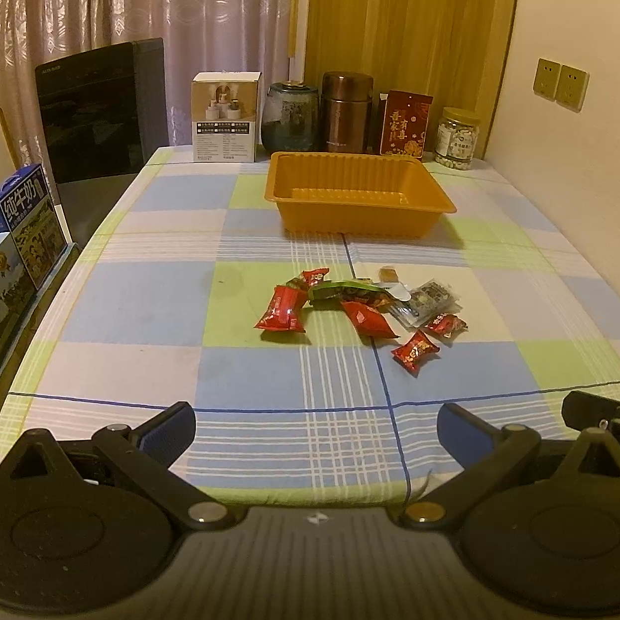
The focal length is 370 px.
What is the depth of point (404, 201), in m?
0.639
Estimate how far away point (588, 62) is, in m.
0.439
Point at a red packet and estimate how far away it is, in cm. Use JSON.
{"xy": [289, 300], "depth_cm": 38.0}
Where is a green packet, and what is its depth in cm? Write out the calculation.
Pixel: (352, 289)
Edge pixels: (308, 291), (383, 288)
Apparent size = √((383 − 308)² + (291 − 288)²) = 75 px
Real size ≈ 8.1 cm
Depth = focal length × real size ÷ apparent size = 370 × 8.1 ÷ 75 = 40.0 cm
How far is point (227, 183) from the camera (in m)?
0.645
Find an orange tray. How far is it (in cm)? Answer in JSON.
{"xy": [408, 191], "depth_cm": 64.4}
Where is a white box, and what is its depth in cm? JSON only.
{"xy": [225, 111], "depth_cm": 64.5}
